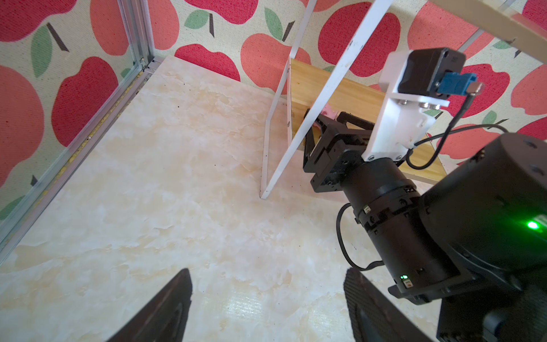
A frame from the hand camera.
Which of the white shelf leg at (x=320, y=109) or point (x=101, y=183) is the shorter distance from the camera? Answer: The white shelf leg at (x=320, y=109) is the nearer one.
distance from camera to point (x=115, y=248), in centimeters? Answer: I'd estimate 27.3 centimeters.
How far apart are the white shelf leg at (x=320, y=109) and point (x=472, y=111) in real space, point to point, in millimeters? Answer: About 650 millimeters, straight-line.
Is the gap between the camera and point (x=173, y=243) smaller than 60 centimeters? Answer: Yes
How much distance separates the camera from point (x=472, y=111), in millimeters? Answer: I'd estimate 558 millimeters.
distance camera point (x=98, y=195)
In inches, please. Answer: Roughly 11.7 inches from the viewpoint.
